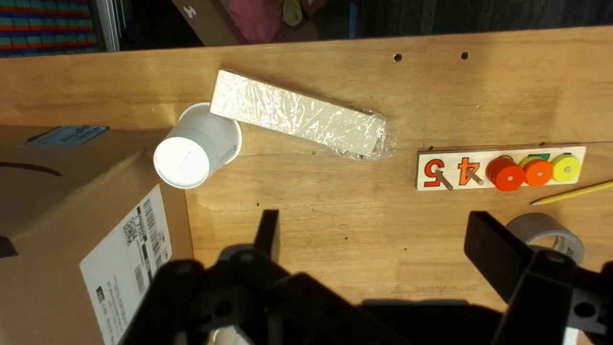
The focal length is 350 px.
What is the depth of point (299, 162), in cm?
48.8
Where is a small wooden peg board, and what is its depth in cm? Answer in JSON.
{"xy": [452, 181], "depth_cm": 49.0}
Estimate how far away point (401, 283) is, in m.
0.559
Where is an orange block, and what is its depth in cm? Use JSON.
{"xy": [538, 172], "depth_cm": 46.3}
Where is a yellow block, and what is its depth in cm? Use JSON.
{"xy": [567, 169], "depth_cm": 47.4}
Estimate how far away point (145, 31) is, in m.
1.163
